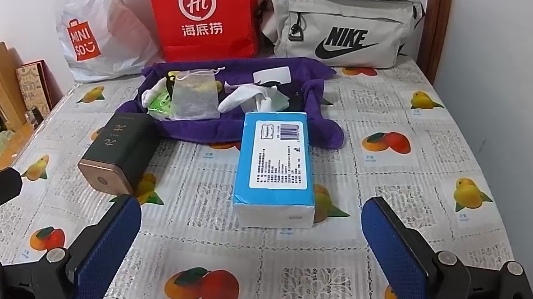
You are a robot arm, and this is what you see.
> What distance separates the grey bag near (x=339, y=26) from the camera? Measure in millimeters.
The grey bag near (x=339, y=26) sits about 547 mm away.
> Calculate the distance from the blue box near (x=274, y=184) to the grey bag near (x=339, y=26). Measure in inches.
My estimate is 15.7 in.
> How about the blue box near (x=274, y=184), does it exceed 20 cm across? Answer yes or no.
no
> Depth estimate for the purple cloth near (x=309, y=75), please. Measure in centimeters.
51.5 cm or so.
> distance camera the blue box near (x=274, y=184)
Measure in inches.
11.9 in, roughly.
